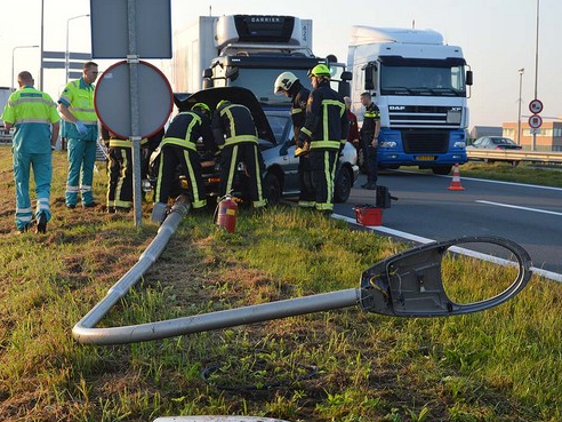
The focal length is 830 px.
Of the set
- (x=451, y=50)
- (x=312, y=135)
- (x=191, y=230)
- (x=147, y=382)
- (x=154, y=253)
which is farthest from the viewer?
(x=451, y=50)

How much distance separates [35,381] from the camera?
416 cm

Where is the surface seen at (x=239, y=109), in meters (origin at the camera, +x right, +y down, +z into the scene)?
(-0.49, -1.21, 9.86)

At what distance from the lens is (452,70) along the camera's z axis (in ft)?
68.8

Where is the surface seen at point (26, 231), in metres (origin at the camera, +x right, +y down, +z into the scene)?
(-2.83, 0.23, 9.26)

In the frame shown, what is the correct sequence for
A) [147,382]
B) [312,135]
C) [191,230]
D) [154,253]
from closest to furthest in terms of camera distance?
[147,382] → [154,253] → [191,230] → [312,135]

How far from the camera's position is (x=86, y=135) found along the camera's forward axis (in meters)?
11.3

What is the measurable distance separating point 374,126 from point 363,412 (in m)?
13.6

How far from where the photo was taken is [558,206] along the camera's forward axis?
13488 mm

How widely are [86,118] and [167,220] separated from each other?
3407 millimetres

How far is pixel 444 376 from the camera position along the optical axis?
410 centimetres

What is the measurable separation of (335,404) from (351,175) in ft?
32.7

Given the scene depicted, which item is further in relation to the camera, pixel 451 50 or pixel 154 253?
pixel 451 50

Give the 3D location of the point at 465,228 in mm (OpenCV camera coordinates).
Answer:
(2358, 219, 10537)

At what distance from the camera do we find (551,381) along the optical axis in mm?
4043

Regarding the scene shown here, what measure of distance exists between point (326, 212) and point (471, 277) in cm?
449

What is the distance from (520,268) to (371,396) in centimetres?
99

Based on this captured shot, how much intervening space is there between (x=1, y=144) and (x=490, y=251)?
33248 millimetres

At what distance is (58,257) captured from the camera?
742 centimetres

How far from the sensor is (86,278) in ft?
21.5

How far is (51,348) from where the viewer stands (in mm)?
4487

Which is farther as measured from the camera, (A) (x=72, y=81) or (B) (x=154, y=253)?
(A) (x=72, y=81)
